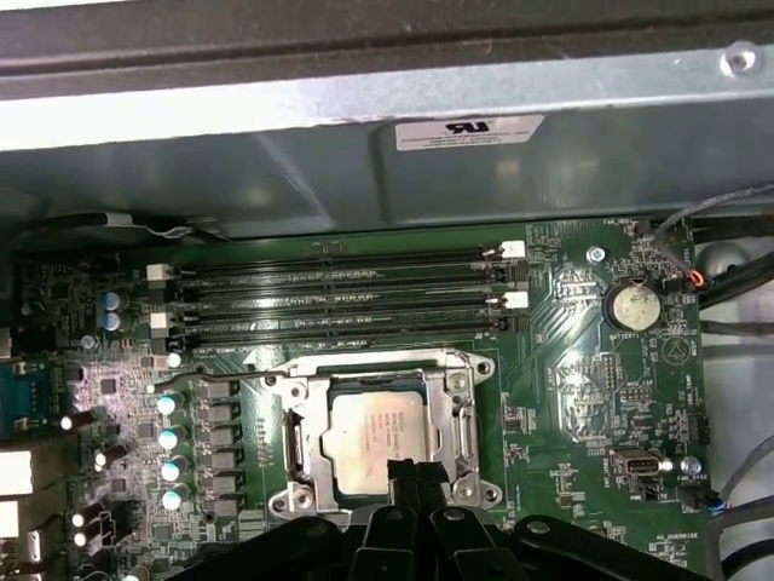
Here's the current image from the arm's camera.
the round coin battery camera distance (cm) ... 20.3
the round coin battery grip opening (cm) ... 2.3
